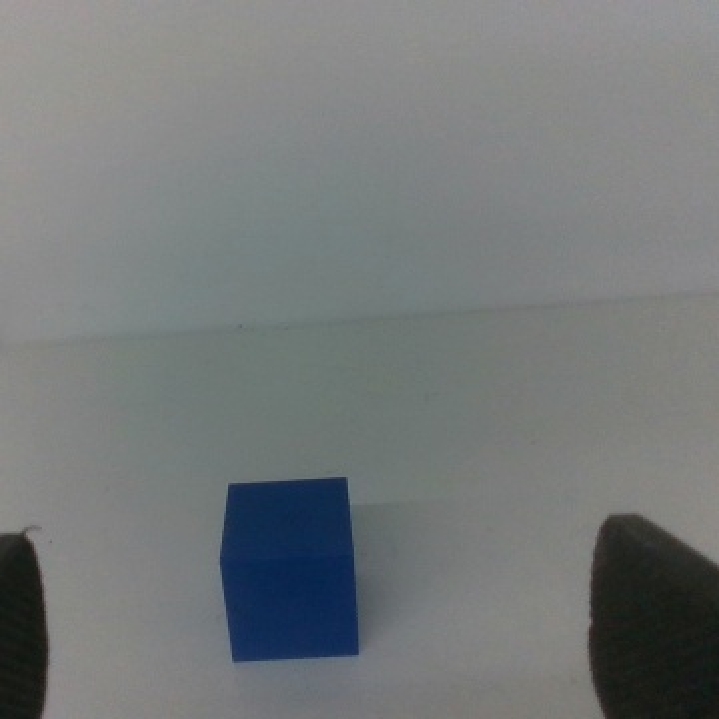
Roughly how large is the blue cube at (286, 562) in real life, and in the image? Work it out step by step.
Actual size ≈ 7.0 cm
Edges: (282, 481), (292, 658)
Size in pixels = √((292 − 282)² + (658 − 481)²) = 177 px
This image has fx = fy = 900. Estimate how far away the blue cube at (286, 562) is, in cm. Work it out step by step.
Distance from the camera = focal length × actual size / size in pixels = 900 × 7.0 / 177 = 35.6 cm
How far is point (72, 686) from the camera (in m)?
0.355
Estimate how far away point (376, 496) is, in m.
0.450
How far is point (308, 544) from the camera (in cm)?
34.1
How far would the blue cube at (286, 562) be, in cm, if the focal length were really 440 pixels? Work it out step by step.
Distance from the camera = focal length × actual size / size in pixels = 440 × 7.0 / 177 = 17.4 cm
